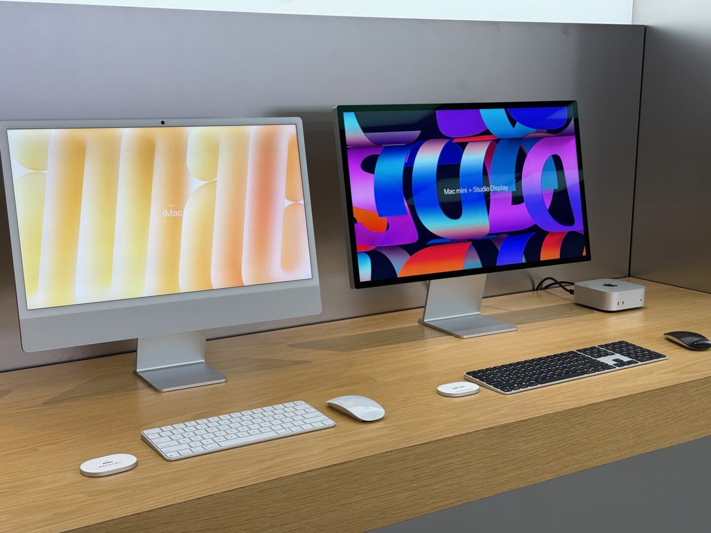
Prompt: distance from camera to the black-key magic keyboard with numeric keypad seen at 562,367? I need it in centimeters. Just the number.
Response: 198.3

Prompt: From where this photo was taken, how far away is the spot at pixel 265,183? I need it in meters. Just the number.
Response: 2.019

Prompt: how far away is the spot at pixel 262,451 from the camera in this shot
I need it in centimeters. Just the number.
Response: 168.4

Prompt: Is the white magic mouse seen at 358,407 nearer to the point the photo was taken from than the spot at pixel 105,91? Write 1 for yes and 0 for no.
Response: 1

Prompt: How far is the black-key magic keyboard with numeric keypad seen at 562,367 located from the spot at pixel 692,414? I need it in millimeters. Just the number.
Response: 230

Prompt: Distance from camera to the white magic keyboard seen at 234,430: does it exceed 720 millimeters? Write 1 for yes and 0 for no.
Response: 1

